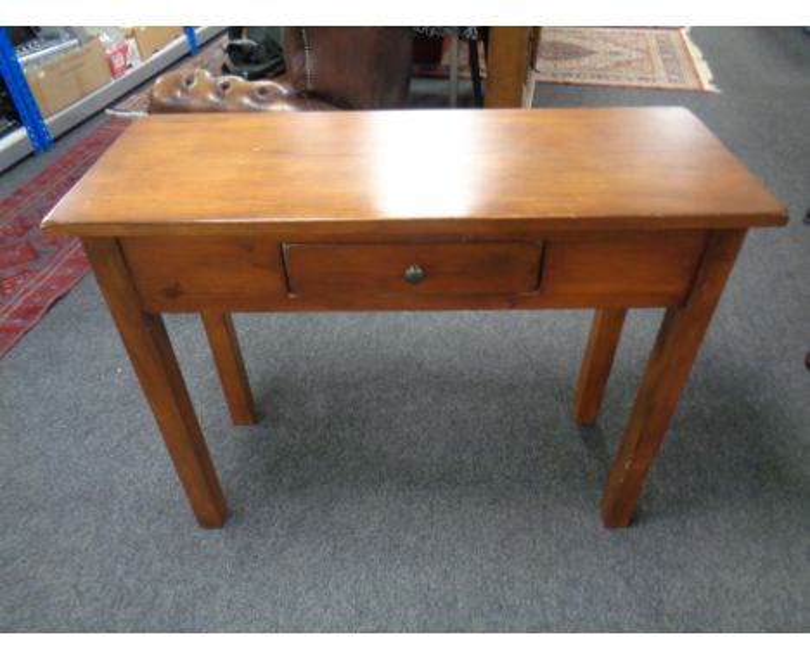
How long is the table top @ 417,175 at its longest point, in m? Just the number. 1.124
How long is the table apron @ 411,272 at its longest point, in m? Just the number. 0.879
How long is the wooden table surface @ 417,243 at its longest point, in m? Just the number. 1.140
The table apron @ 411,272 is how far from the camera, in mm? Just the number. 1197
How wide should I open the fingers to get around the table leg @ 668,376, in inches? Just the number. 2.5
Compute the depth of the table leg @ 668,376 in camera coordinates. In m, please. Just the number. 1.339
